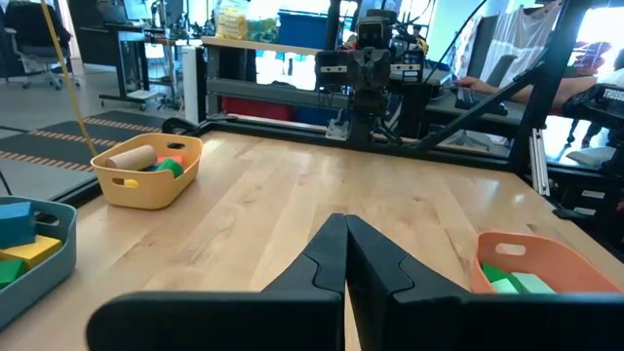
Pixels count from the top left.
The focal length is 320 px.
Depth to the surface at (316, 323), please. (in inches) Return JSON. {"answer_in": 1.4}
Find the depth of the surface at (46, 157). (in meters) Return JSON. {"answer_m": 2.458}
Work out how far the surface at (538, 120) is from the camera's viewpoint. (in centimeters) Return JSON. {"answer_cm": 67.1}
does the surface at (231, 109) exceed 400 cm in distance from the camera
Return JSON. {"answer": false}
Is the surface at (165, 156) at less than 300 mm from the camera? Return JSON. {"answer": false}
